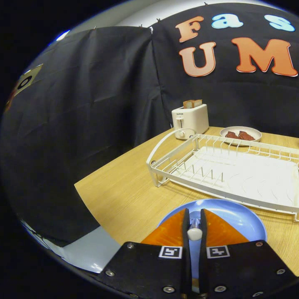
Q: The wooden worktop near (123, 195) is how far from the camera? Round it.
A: Approximately 14 inches.
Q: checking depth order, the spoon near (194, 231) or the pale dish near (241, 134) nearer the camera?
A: The spoon is closer.
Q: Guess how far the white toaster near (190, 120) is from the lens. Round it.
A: About 21 inches from the camera.
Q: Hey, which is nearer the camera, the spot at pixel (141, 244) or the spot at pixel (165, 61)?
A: The spot at pixel (141, 244), by the look of it.
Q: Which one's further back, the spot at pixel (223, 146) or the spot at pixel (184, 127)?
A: It would be the spot at pixel (184, 127).
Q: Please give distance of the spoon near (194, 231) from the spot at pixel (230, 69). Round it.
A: That's roughly 33 inches.
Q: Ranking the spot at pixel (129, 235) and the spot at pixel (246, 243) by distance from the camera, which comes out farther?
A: I think the spot at pixel (129, 235).
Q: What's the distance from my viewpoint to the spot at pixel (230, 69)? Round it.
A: The depth is 21 inches.
